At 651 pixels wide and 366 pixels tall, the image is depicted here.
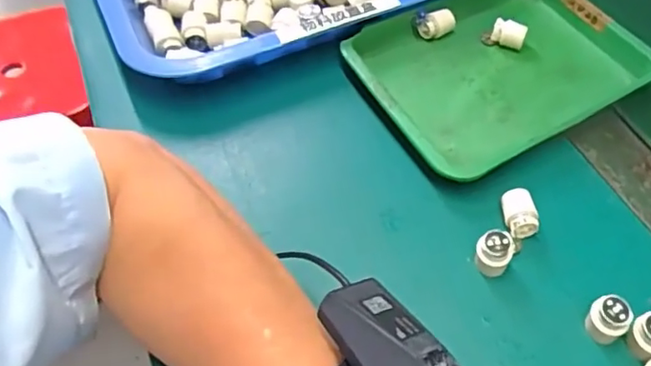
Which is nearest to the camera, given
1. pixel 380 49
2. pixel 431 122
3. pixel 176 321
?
pixel 176 321

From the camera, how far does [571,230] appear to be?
13.93 inches

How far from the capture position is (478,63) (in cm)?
44.3

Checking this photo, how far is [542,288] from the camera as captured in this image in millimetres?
336

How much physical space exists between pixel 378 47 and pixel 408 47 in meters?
0.026

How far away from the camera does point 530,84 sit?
1.406 feet

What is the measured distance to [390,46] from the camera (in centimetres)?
46.0

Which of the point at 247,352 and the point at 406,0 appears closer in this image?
the point at 247,352

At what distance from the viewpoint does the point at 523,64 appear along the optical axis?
1.453 ft

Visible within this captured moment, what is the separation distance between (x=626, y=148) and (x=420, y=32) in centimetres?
18.8

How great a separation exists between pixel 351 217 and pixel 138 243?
0.135m

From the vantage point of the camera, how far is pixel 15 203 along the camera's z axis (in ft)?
0.838

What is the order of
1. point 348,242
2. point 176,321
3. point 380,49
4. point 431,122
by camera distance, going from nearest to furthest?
point 176,321 → point 348,242 → point 431,122 → point 380,49

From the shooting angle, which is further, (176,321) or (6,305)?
(176,321)

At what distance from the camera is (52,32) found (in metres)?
0.978

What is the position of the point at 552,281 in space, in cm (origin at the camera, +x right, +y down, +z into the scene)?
(14.0, 6.1, 33.8)

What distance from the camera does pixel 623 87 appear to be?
1.284ft

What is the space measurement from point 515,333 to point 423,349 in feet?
0.362

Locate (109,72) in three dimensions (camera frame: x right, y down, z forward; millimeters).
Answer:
(-187, -100, 534)

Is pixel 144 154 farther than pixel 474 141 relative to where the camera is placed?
No

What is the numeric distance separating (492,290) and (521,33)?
22.0 centimetres

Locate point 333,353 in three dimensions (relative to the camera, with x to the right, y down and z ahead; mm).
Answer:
(6, 79, 277)

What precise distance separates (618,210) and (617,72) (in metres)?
0.121
